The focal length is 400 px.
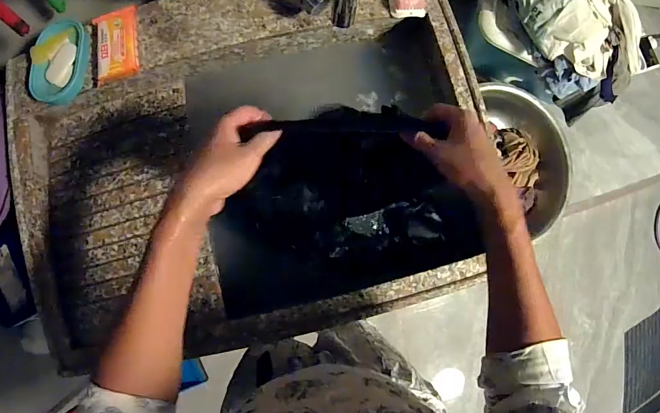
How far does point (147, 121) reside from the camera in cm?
68.2

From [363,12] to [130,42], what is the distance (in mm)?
389

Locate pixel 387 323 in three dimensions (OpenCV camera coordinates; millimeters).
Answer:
(219, 441, 1475)

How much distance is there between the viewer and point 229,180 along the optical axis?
0.378m

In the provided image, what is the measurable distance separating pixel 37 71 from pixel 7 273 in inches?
16.11

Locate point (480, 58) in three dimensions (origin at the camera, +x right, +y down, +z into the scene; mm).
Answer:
(431, -422, 1035)

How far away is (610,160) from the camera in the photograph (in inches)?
45.00

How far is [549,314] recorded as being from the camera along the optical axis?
1.193ft

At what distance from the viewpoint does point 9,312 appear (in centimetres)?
60.4

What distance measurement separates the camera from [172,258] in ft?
1.127

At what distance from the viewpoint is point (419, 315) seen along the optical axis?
1438 mm

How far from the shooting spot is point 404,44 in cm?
76.6

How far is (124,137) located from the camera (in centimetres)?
66.7

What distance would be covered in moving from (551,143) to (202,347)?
3.368 feet

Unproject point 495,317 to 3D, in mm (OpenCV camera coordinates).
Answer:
(179, 118, 396)

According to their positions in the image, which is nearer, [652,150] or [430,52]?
[430,52]

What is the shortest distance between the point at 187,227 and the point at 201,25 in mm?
411

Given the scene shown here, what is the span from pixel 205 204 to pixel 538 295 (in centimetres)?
34.2

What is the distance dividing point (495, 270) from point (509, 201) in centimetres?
7.6
